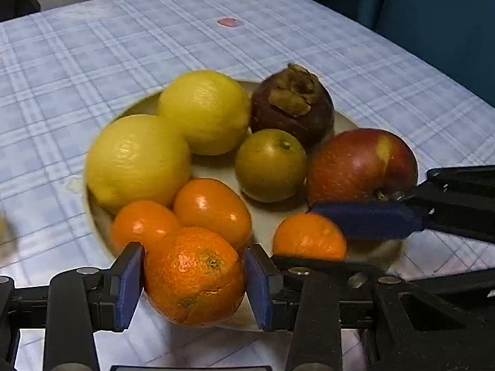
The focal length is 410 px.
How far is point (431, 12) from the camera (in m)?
0.45
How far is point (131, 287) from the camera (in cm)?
11.5
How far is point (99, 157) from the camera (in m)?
0.21
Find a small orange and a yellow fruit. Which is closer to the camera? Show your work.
Small orange: pixel (304, 234), depth ~ 18.3 cm
Yellow fruit: pixel (139, 157), depth ~ 20.5 cm
Comparison: 18.3 < 20.5
Closer: small orange
